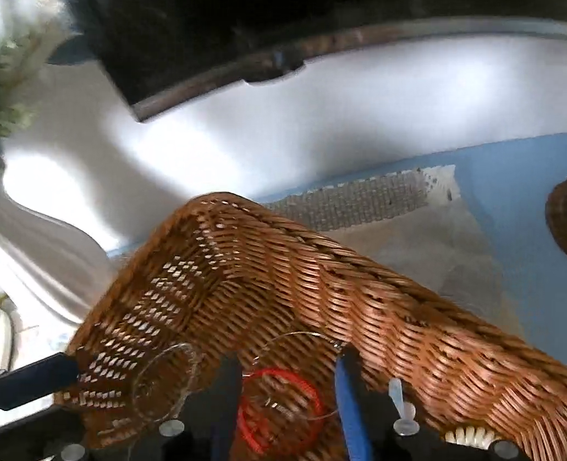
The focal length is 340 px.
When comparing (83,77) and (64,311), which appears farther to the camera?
(64,311)

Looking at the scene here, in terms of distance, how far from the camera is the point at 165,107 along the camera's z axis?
0.437 feet

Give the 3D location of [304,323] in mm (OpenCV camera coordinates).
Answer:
(14, 59, 210)

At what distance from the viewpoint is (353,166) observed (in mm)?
301

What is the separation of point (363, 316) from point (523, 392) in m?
0.092

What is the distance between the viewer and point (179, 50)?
0.379 ft

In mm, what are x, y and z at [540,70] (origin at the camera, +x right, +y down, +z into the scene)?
(222, -153, 210)

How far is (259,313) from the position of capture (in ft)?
0.732

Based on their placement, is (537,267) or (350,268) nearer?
(350,268)

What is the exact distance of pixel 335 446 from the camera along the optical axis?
0.150 meters

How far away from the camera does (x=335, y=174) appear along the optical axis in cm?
30.7

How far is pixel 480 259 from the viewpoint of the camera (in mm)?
207

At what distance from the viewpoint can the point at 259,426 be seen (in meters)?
0.168

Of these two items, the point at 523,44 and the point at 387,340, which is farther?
the point at 523,44

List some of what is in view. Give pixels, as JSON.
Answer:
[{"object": "white plastic pin", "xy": [403, 407]}, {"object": "red hoop", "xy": [282, 410]}]

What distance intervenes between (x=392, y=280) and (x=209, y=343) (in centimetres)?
13.3

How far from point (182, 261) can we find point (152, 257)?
0.023 m

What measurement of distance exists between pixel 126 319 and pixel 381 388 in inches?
6.72
